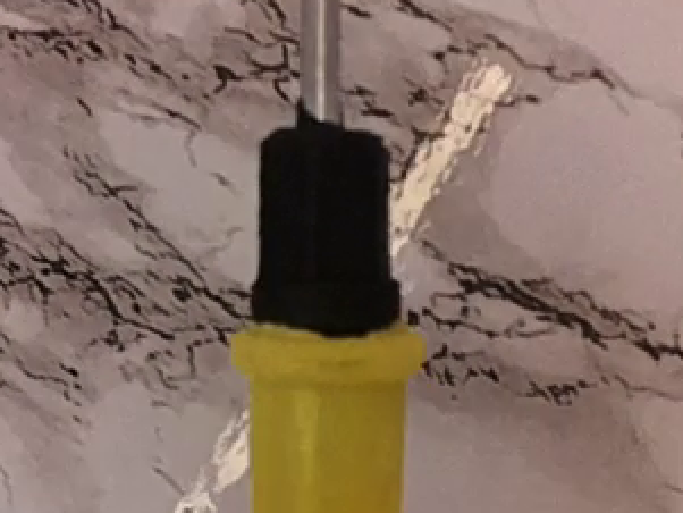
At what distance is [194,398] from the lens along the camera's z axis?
0.486 ft

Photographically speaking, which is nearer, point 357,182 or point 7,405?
point 357,182

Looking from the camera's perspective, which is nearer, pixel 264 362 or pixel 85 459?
pixel 264 362

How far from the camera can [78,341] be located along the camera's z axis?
0.489 feet

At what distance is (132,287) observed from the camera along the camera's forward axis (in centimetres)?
15.0

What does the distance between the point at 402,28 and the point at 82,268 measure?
0.080 m

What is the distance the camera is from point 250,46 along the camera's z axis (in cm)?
15.5

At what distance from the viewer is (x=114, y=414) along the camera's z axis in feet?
0.485

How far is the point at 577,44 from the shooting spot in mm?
155

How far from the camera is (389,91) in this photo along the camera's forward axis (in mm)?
154

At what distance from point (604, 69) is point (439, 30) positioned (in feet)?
0.116

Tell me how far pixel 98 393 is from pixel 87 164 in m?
0.046

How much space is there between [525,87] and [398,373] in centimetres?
9.9

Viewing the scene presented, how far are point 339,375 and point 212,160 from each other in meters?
0.092

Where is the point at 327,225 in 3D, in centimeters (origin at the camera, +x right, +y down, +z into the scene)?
(-0.1, -0.3, 7.2)

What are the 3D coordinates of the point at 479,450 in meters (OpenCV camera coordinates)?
(0.027, 0.037, 0.147)

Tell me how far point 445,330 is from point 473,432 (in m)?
0.020

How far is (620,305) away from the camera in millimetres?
150

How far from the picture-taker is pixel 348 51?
0.155m

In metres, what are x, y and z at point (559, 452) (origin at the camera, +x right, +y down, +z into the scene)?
(0.043, 0.038, 0.147)

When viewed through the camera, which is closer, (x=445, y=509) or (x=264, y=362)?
(x=264, y=362)
